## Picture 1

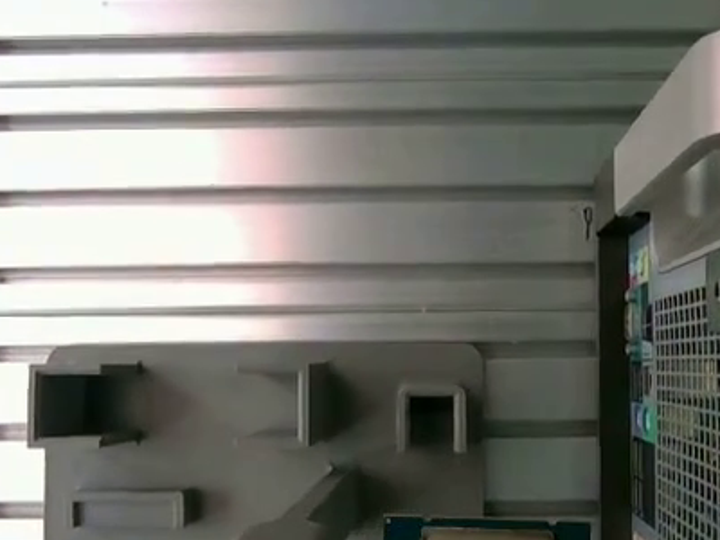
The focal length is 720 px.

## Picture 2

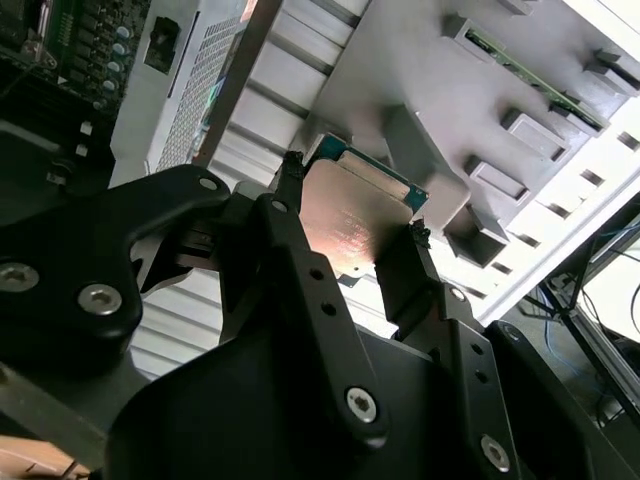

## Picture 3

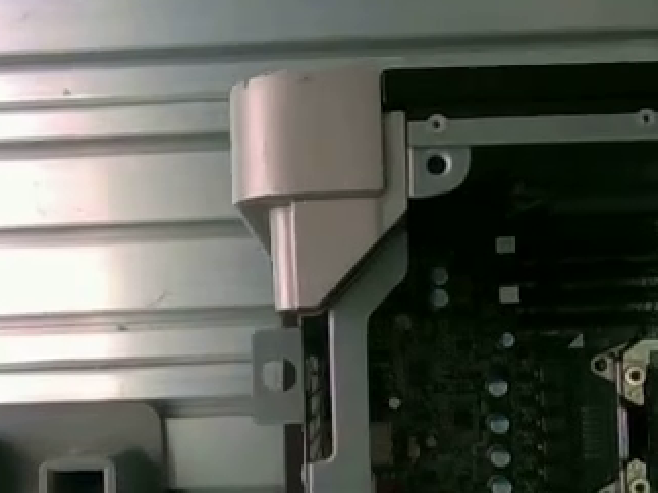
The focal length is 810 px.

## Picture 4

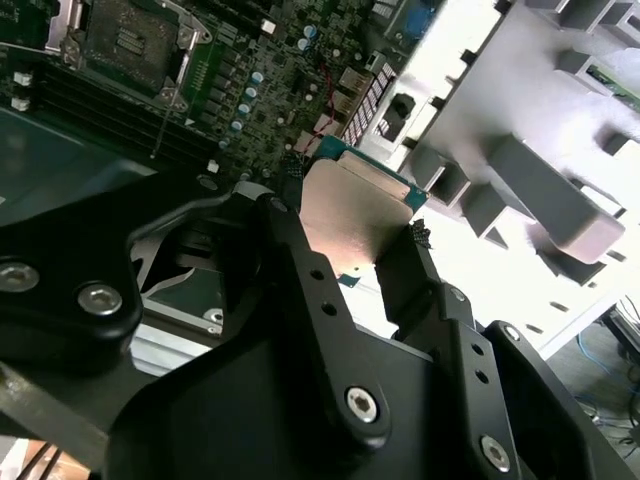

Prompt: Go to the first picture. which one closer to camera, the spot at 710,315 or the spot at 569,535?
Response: the spot at 569,535

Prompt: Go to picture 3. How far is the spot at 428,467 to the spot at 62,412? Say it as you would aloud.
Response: one hundred sixty-two millimetres

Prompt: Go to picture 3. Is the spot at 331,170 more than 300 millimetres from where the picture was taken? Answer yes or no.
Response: no

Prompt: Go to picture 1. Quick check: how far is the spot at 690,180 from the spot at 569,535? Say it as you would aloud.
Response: one hundred thirty-six millimetres

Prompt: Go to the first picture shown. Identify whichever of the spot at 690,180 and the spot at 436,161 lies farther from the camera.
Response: the spot at 436,161

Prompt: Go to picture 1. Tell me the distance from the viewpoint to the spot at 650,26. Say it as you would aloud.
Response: three hundred sixty-six millimetres

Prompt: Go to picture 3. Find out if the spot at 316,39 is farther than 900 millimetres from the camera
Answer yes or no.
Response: no

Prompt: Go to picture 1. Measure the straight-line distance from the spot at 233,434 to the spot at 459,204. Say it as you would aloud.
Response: one hundred sixty-two millimetres

